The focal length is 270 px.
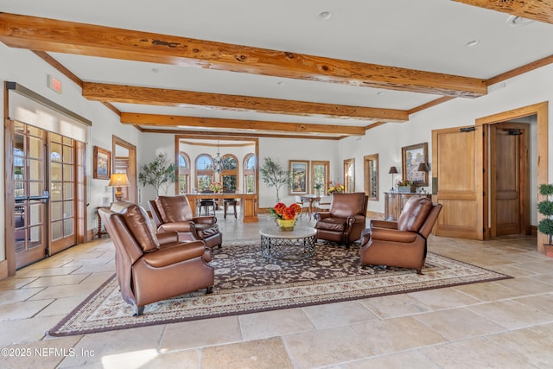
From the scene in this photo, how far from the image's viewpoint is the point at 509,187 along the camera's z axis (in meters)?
5.63

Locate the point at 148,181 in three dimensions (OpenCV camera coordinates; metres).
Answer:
(-4.23, -0.09, 8.86)

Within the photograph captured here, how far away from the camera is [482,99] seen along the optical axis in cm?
507

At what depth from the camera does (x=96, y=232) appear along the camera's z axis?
5.48 m

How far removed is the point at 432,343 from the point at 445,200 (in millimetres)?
4577

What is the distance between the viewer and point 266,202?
10070 mm

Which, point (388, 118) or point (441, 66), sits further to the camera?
point (388, 118)

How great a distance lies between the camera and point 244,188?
14.5 m

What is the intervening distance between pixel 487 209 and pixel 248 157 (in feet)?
35.9

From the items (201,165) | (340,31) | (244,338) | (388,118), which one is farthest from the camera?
(201,165)

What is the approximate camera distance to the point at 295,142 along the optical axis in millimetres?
10328

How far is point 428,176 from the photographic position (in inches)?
244

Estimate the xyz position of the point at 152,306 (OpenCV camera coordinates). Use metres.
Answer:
(-1.12, 1.10, 2.44)

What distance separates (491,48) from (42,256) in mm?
6976

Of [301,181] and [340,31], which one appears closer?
[340,31]

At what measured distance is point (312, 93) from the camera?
18.3 ft

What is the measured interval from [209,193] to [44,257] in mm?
5445

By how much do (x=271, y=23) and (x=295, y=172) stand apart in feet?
24.4

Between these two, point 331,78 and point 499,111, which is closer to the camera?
point 331,78

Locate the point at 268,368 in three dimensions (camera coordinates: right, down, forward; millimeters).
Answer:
(-50, 1114, 1628)

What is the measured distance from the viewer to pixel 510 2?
2.20m

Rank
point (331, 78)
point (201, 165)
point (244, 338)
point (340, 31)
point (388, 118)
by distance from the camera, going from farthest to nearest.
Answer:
point (201, 165)
point (388, 118)
point (331, 78)
point (340, 31)
point (244, 338)

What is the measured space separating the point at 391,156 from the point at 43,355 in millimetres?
7839
